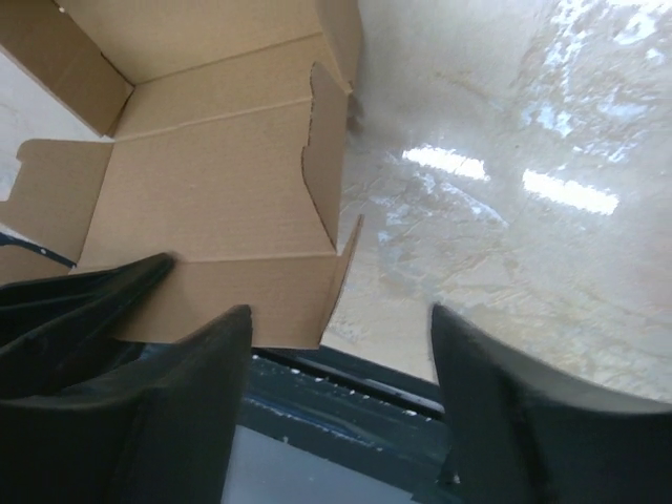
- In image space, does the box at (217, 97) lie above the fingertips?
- Yes.
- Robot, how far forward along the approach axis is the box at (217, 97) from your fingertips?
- 15.3 cm.
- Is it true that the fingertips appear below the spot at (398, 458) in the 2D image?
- No.
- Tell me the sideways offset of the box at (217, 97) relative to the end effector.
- 7.6 cm left.
